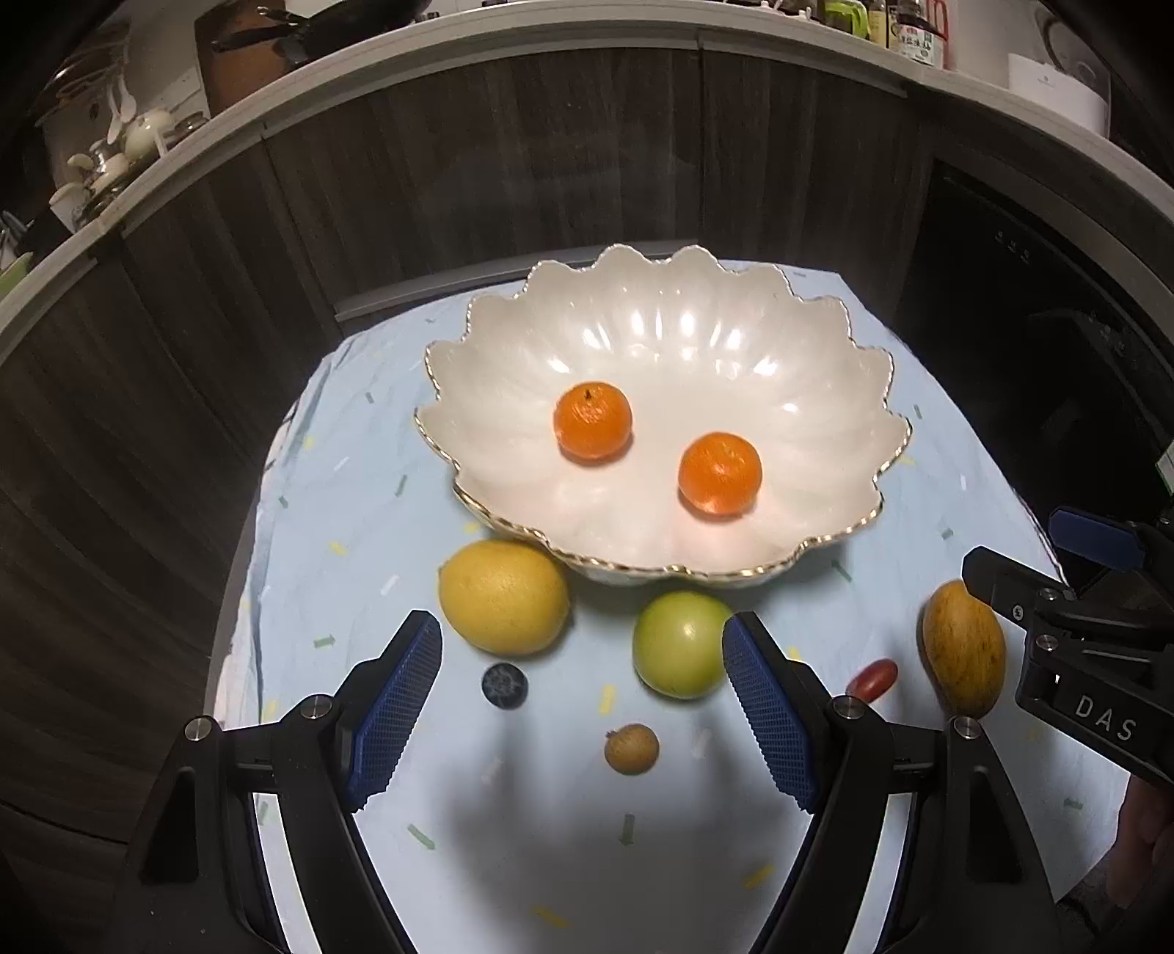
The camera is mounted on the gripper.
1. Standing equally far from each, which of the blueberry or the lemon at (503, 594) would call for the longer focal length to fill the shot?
The blueberry
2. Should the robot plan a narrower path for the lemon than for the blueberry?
No
